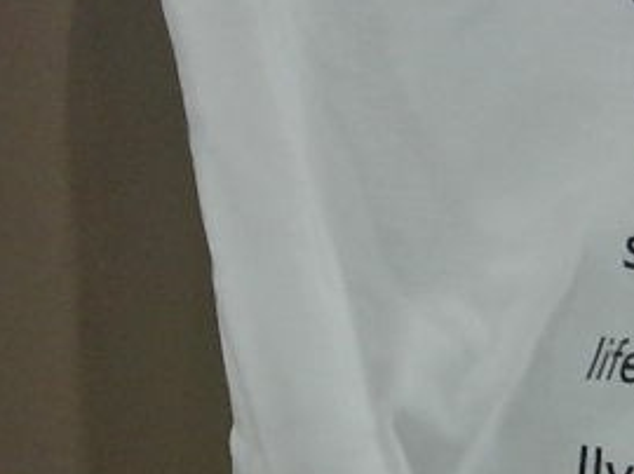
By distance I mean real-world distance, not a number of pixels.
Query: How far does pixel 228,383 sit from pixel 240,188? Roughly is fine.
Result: 4 centimeters.
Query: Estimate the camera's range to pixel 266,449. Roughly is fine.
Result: 18 centimeters.
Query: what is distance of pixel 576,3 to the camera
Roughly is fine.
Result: 23 centimeters.
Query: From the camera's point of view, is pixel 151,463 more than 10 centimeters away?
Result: Yes.
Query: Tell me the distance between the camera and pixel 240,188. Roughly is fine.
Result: 20 centimeters.
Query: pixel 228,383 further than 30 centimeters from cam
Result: No.
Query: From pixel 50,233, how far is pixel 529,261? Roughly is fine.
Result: 9 centimeters.
